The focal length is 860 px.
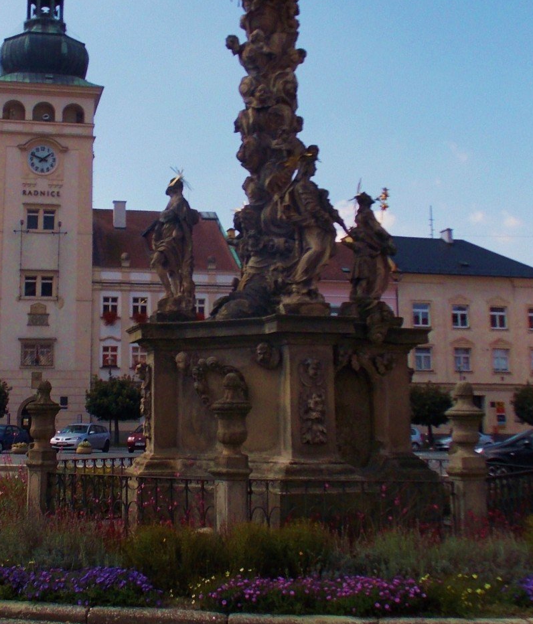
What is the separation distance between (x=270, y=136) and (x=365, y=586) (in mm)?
6821

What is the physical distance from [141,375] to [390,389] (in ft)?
10.6

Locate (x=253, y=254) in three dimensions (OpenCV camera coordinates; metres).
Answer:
(-0.18, -0.77, 11.54)

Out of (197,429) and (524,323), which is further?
(524,323)

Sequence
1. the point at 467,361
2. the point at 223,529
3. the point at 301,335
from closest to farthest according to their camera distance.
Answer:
1. the point at 223,529
2. the point at 301,335
3. the point at 467,361

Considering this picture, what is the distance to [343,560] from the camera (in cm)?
737

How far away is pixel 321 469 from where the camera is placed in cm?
951

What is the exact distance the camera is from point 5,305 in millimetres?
57821

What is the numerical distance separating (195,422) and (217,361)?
850 millimetres

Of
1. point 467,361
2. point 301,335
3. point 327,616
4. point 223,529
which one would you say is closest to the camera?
point 327,616

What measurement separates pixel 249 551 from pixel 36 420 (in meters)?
4.47

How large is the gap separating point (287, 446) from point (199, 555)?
8.37 feet

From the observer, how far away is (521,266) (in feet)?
212

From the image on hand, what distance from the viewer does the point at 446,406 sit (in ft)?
171

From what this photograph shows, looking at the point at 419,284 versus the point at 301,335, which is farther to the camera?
the point at 419,284

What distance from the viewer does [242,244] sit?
461 inches

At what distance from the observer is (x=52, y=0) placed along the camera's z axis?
63.6 metres

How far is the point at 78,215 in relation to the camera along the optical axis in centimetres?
6011

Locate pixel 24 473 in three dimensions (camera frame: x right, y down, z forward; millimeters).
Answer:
(-3705, 2466, 12940)

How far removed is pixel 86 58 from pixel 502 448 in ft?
170

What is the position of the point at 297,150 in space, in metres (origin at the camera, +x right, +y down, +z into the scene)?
(0.41, -2.16, 11.63)

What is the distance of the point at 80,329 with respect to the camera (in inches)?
2310

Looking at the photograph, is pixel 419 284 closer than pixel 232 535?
No
